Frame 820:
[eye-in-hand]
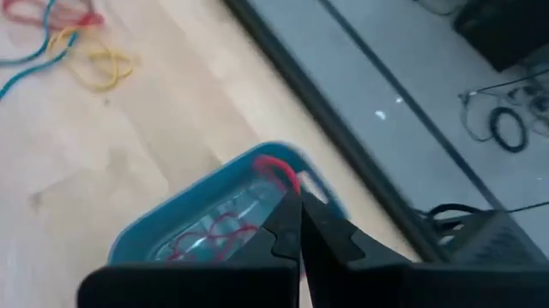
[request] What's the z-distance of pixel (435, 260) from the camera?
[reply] 10.6 inches
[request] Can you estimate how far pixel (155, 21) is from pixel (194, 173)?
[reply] 6.9 inches
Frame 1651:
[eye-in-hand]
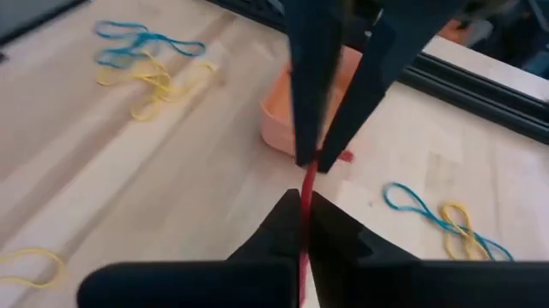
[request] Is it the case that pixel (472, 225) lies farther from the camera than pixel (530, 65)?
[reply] no
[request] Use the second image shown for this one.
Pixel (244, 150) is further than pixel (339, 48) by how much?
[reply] 8.3 inches
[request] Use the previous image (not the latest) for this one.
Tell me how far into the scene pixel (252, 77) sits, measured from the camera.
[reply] 12.0 inches
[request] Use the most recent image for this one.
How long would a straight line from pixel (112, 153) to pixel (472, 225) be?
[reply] 15.5 inches
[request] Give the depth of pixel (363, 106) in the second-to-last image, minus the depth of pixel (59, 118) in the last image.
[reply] 45.9 inches
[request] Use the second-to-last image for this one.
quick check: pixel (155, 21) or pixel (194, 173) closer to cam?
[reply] pixel (194, 173)
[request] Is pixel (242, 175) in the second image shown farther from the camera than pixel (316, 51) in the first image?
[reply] no
